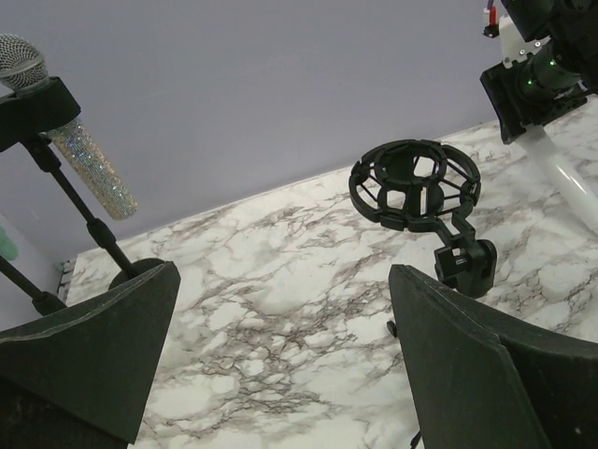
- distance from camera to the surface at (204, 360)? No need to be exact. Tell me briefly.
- The surface at (204, 360) is at a depth of 0.49 m.
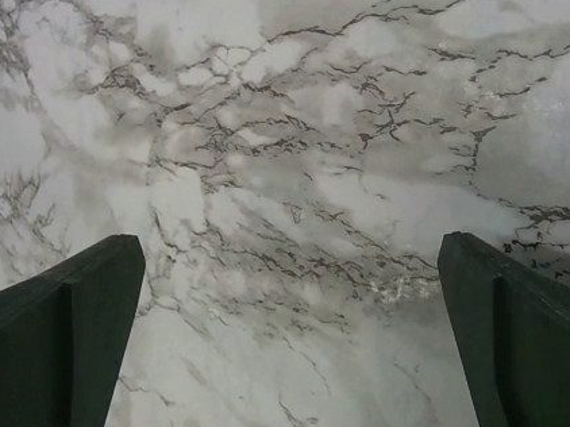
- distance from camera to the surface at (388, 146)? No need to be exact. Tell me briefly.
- The surface at (388, 146) is at a depth of 0.18 m.
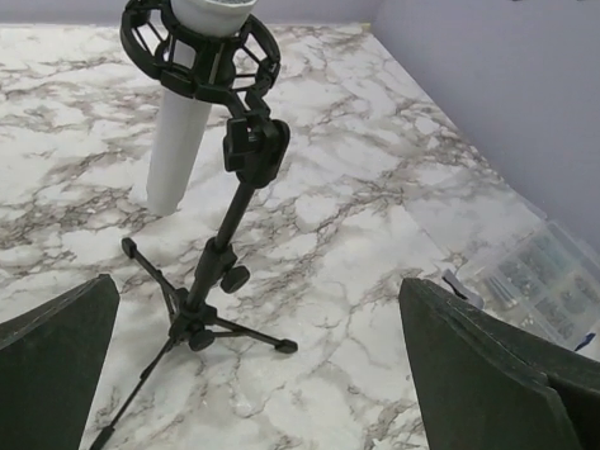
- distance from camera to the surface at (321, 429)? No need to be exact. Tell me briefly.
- The surface at (321, 429) is at a depth of 0.45 m.
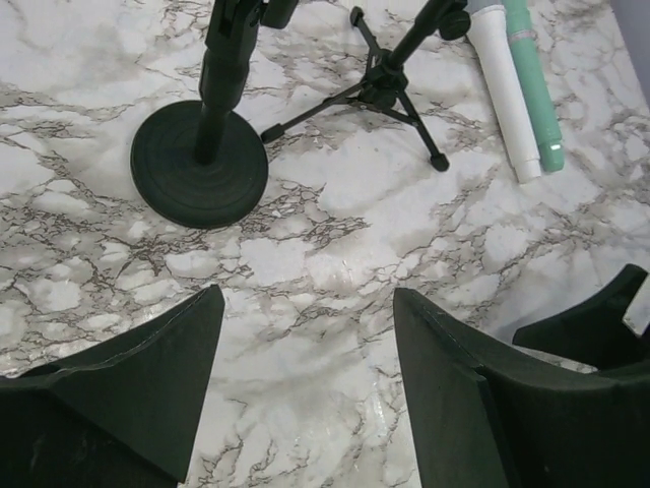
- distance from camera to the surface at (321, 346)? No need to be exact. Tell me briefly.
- The surface at (321, 346) is at a depth of 0.34 m.
